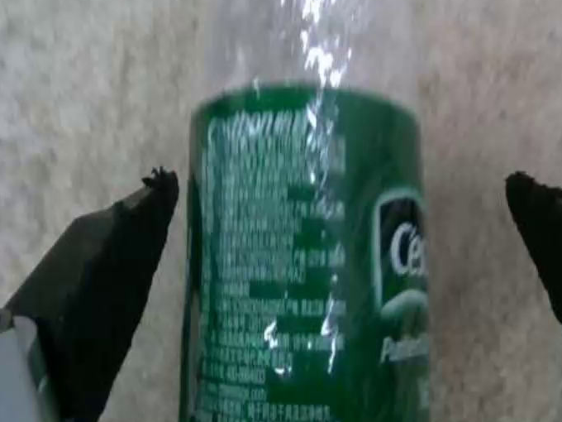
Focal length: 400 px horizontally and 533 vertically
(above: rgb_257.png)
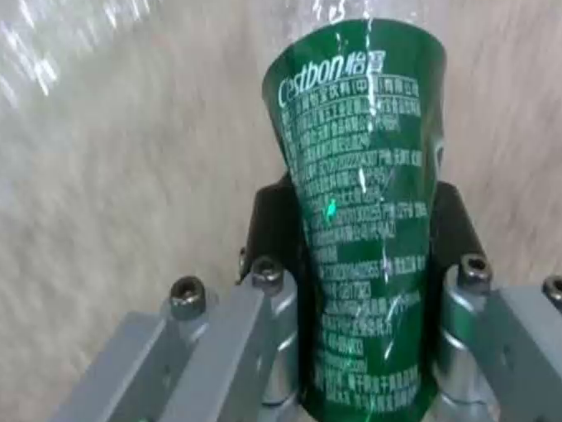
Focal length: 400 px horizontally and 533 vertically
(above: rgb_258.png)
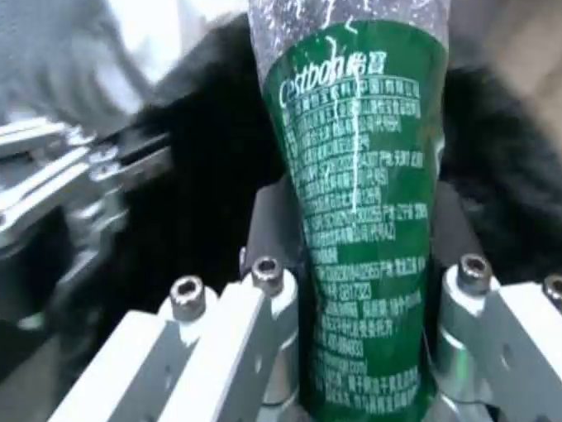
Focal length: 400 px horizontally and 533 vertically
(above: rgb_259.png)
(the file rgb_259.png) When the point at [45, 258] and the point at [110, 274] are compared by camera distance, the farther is the point at [110, 274].
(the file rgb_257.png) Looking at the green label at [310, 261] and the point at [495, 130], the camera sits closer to the green label at [310, 261].
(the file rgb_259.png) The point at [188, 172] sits 236 millimetres from the camera.
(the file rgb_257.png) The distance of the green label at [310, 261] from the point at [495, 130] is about 86 millimetres.
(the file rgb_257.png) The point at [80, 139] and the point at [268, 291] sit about 108 millimetres from each other.
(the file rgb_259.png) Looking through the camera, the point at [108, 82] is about 464 millimetres away.
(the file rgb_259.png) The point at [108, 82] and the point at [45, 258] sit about 325 millimetres from each other.
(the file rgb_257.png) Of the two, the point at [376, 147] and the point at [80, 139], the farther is the point at [80, 139].
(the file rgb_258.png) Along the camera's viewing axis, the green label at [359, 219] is 92 millimetres out.
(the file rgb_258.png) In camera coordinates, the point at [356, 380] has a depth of 93 millimetres.
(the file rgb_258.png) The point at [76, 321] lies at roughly 209 millimetres from the camera.
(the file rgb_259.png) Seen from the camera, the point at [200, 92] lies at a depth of 224 millimetres.
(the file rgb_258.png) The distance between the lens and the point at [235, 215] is 203 millimetres.
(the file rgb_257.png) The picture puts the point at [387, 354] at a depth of 68 millimetres.
